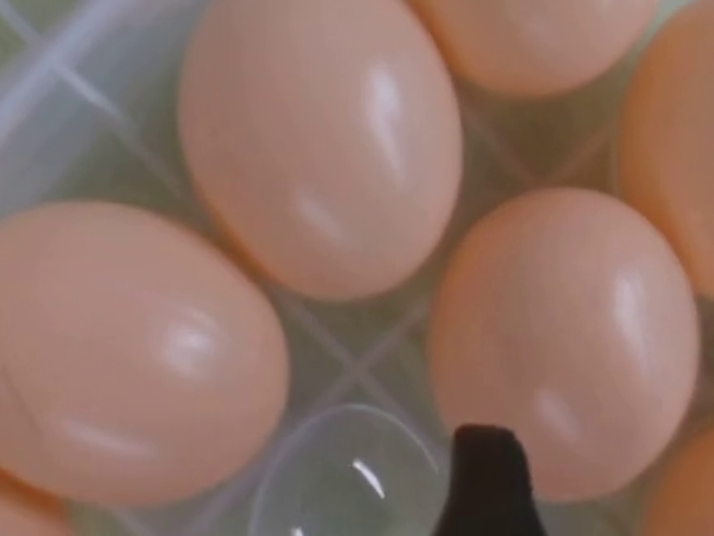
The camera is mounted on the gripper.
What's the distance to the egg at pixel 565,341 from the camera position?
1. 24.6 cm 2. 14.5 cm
2.
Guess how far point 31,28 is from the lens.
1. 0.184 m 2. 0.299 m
1.
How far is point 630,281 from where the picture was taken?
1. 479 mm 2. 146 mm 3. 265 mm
2.
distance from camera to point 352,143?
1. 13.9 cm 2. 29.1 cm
1.
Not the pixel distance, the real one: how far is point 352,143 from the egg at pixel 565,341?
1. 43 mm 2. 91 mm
1.
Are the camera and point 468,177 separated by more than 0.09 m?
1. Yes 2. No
1.
